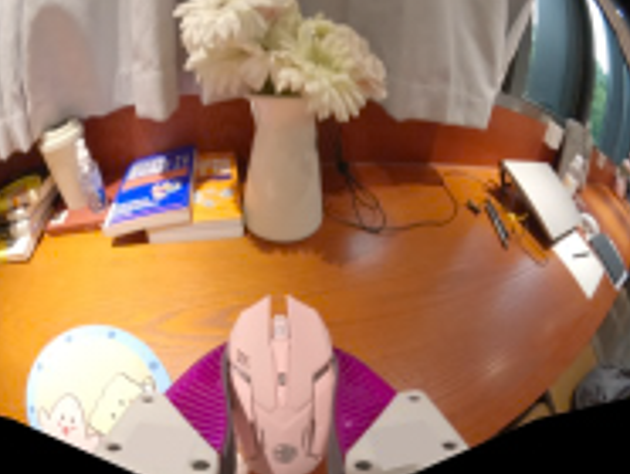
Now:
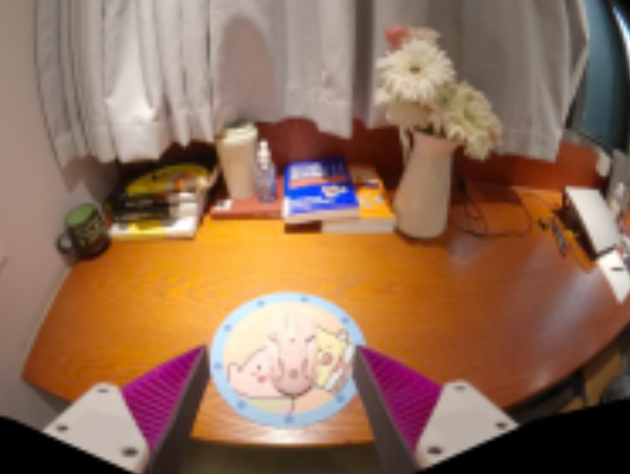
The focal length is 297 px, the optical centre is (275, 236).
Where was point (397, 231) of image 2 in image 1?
[249, 235]
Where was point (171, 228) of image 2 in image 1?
[12, 249]
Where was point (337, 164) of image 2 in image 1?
[182, 155]
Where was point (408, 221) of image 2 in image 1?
[259, 220]
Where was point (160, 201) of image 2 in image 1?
[3, 221]
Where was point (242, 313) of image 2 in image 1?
[52, 350]
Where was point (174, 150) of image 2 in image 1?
[24, 161]
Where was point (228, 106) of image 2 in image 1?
[43, 107]
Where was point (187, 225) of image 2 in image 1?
[22, 245]
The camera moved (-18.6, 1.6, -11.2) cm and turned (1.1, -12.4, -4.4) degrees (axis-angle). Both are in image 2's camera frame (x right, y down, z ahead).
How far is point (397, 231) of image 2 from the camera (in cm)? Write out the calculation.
Match in image 1: (249, 235)
Lens distortion: too large to triangulate
Depth ≈ 56.5 cm
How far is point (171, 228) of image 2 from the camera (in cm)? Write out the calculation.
Match in image 1: (12, 249)
Lens distortion: too large to triangulate
Depth ≈ 59.3 cm
